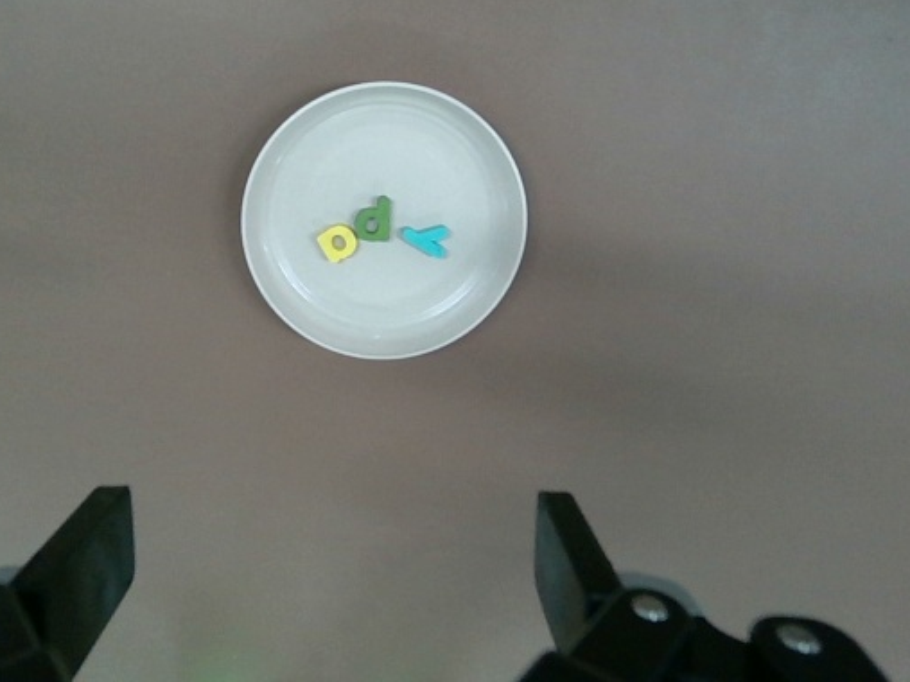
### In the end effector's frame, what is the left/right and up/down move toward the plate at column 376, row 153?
0.6 centimetres to the right, 9.2 centimetres up

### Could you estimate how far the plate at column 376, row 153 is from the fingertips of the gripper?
35.0 centimetres

